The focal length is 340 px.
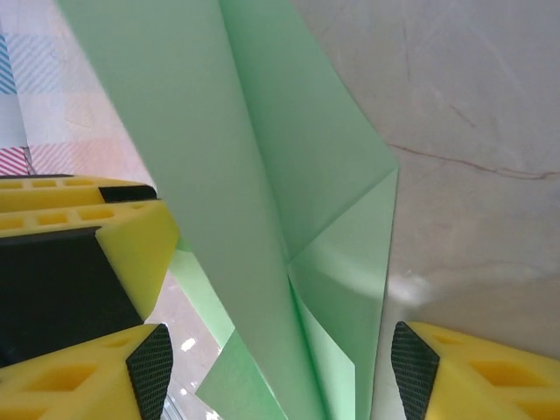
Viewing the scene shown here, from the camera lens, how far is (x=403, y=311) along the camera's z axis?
94 mm

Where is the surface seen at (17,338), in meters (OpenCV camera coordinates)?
(-0.067, 0.033, 0.088)

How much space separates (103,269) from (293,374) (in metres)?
0.069

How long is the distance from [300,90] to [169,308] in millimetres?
185

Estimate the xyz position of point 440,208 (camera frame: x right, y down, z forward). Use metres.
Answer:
(0.038, -0.001, 0.080)

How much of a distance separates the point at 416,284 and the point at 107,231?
0.280ft

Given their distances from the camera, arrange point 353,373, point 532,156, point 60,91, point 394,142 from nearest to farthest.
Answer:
point 532,156 < point 394,142 < point 353,373 < point 60,91

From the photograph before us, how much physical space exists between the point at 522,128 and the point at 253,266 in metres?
0.075

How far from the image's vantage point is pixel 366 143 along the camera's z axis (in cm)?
9.0

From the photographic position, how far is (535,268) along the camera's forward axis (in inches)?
2.69

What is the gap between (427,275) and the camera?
8.6 centimetres

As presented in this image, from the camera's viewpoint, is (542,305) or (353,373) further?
(353,373)

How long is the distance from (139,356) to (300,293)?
0.059 m

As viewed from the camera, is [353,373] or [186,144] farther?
[353,373]

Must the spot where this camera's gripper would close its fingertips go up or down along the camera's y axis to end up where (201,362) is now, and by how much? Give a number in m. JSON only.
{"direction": "down", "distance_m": 0.059}

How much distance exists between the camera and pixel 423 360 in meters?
0.074

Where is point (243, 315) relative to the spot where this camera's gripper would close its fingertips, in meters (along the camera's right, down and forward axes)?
(-0.011, -0.004, 0.009)

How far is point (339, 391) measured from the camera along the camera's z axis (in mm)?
118

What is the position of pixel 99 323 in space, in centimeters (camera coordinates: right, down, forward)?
(-5.2, 3.3, 10.1)

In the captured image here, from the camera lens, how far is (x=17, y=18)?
1.189 ft

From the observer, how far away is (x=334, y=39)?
0.089m

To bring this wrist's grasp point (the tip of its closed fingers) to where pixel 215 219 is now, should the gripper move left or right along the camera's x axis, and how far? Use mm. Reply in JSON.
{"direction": "left", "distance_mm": 18}

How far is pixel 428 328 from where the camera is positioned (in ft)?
0.270

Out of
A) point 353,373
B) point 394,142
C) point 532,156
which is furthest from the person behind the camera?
point 353,373

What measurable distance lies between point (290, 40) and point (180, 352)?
0.703 feet

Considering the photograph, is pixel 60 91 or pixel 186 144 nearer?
pixel 186 144

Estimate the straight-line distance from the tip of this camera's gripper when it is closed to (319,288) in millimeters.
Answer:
27
